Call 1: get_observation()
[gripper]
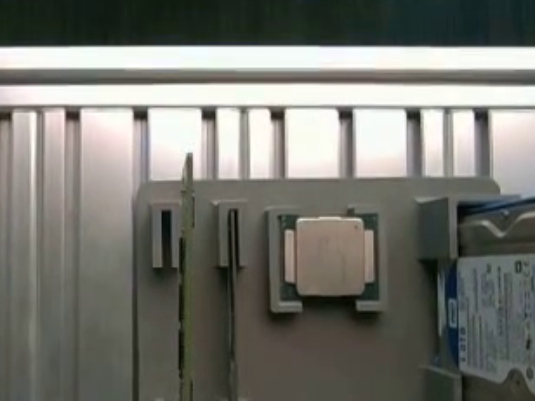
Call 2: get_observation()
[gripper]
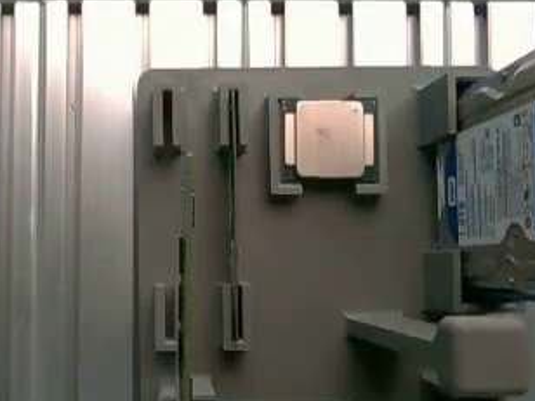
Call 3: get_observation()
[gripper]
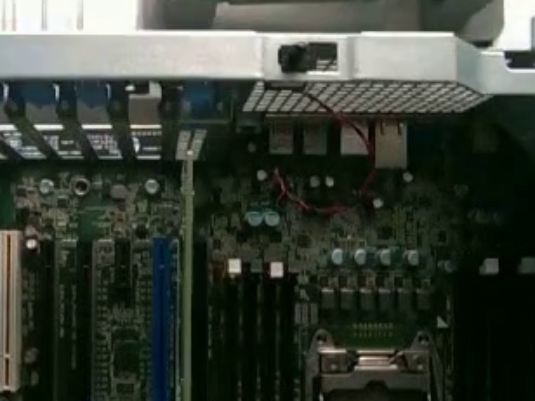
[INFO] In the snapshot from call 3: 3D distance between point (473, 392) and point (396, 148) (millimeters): 142
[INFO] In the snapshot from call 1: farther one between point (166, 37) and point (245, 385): point (166, 37)
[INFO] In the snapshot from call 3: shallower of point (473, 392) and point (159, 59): point (159, 59)
